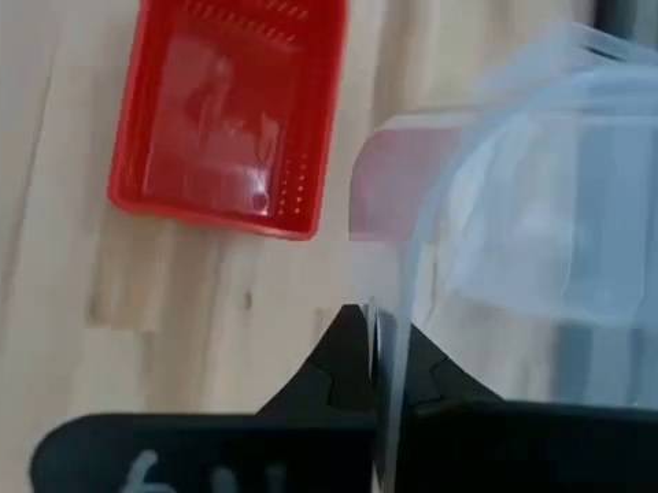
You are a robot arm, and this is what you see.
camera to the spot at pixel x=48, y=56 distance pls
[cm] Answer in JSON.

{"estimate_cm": 27.3}

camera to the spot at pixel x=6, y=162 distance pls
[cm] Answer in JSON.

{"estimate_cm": 26.1}

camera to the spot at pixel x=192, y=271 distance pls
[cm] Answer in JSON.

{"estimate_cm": 30.2}

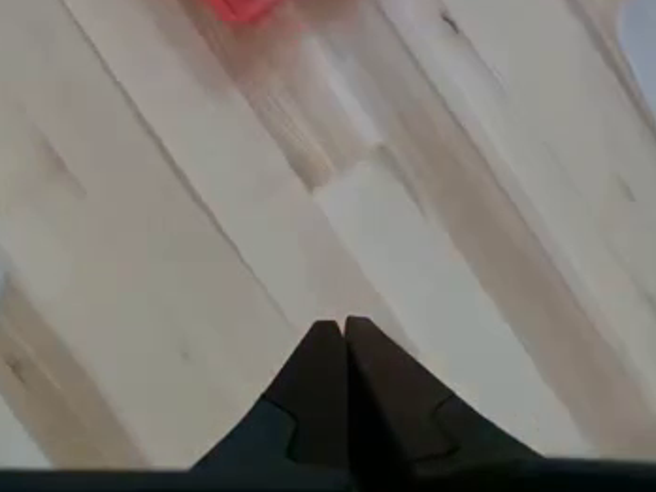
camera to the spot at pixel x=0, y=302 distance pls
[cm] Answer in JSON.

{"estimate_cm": 27.7}

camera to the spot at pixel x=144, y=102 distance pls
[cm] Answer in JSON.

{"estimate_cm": 28.0}

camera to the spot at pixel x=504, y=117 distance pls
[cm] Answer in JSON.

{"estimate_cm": 30.7}

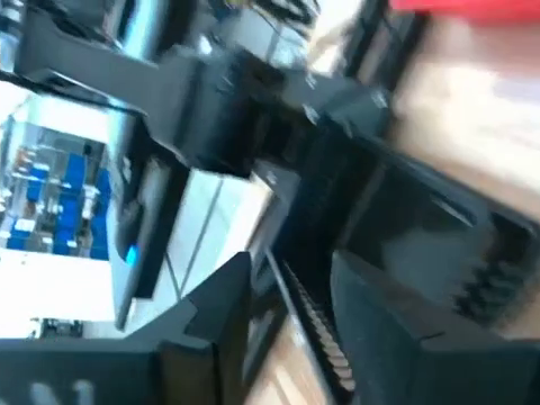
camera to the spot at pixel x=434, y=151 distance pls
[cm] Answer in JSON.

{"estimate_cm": 25.8}

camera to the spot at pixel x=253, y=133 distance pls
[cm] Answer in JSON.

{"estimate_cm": 26.1}

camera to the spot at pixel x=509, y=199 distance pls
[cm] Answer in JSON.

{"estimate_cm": 20.9}

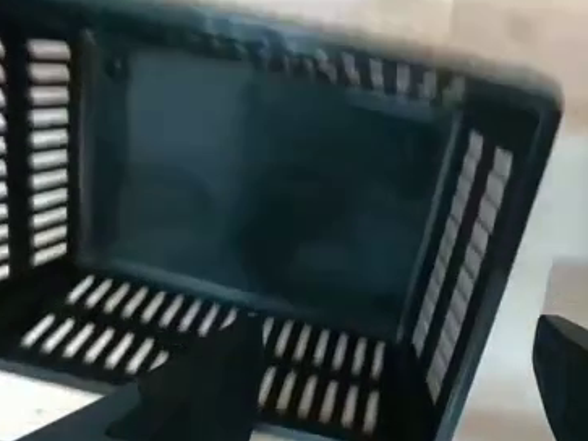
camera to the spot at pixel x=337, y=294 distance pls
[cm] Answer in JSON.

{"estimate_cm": 19.6}

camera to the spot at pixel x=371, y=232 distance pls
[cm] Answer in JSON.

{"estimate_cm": 18.6}

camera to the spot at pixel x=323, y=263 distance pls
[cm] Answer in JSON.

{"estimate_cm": 19.3}

